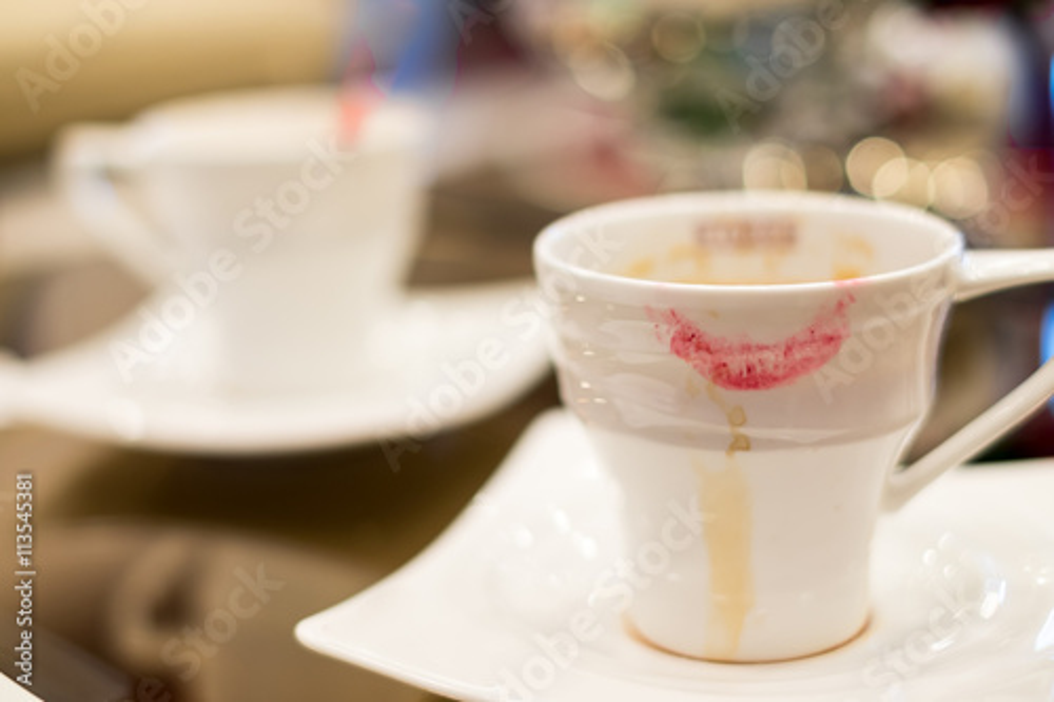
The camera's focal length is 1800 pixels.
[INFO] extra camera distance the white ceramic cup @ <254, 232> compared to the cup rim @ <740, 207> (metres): 0.099
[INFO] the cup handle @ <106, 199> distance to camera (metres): 0.510
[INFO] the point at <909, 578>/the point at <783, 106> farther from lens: point at <783, 106>
